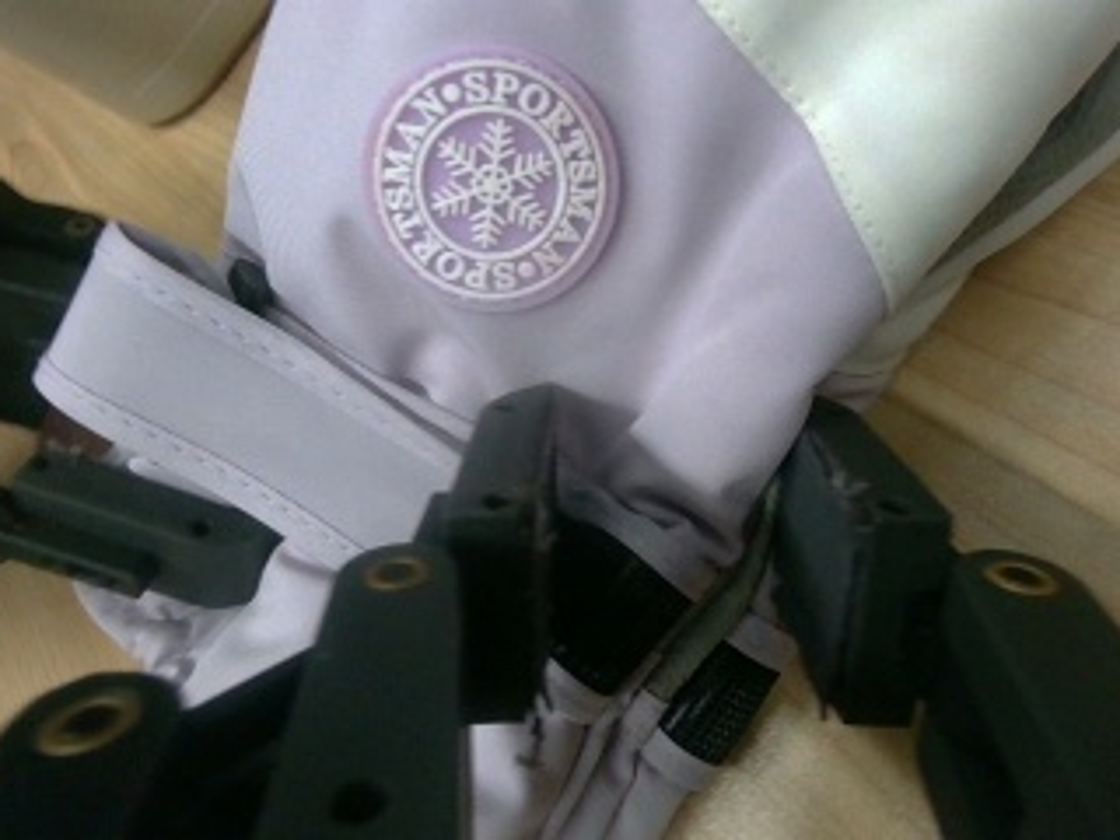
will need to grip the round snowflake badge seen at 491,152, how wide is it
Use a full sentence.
Edge to edge, the round snowflake badge seen at 491,152 spans 2.9 cm.

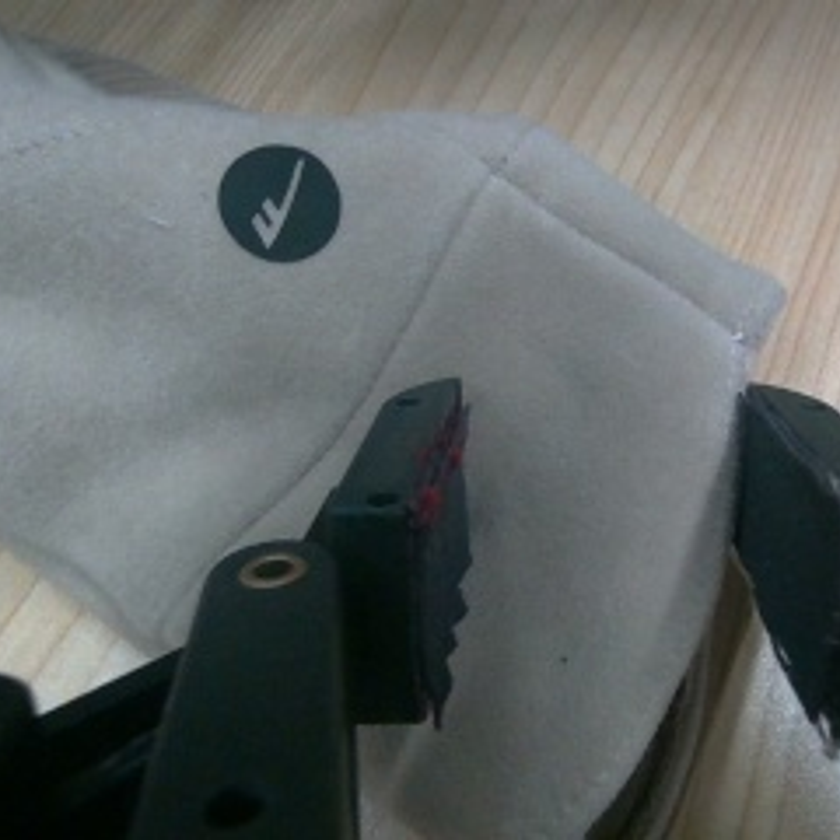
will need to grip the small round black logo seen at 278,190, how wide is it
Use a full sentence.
Edge to edge, the small round black logo seen at 278,190 spans 1.9 cm.

